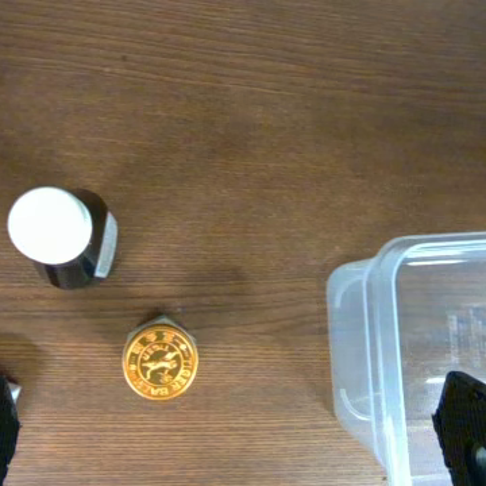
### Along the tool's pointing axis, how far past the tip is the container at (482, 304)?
19.9 cm.

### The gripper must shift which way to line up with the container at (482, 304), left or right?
Right.

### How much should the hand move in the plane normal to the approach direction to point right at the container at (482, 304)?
18.6 cm right, 10.9 cm down.

